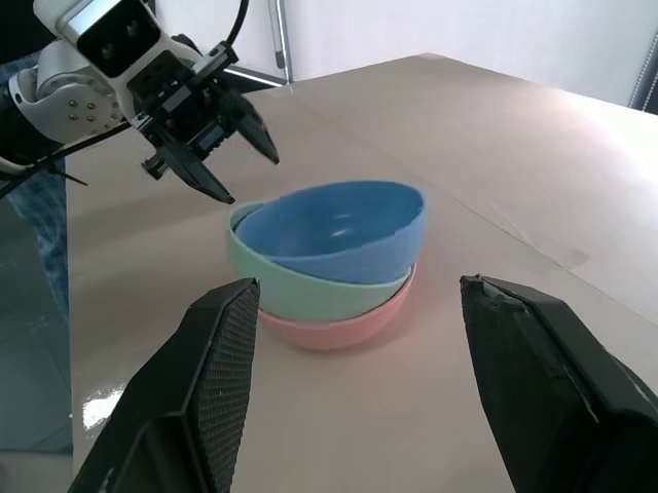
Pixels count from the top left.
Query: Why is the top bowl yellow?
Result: The top bowl is blue, not yellow.
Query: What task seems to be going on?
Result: Stacking or unstacking bowls
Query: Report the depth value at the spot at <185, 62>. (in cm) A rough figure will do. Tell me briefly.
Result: Looks like 26 centimeters.
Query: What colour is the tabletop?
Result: Beige-grey
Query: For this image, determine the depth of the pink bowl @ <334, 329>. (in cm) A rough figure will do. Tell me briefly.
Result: Approximately 26 centimeters.
